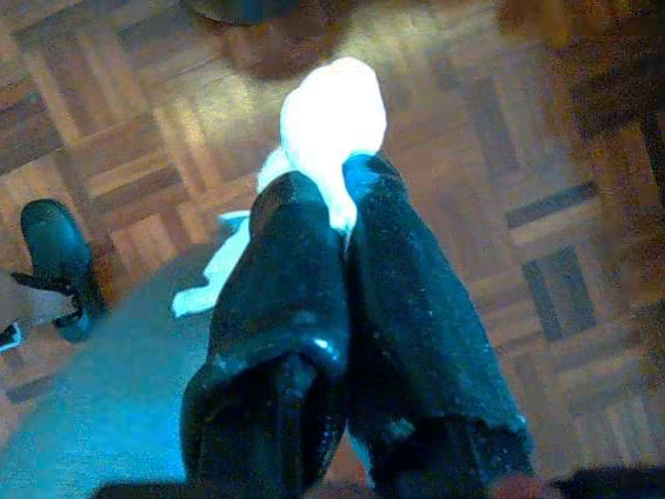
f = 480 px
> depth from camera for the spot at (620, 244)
668 mm.
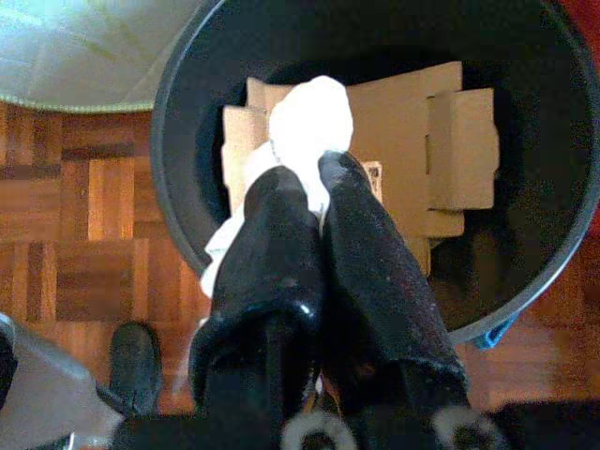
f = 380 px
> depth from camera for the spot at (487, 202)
317 mm.
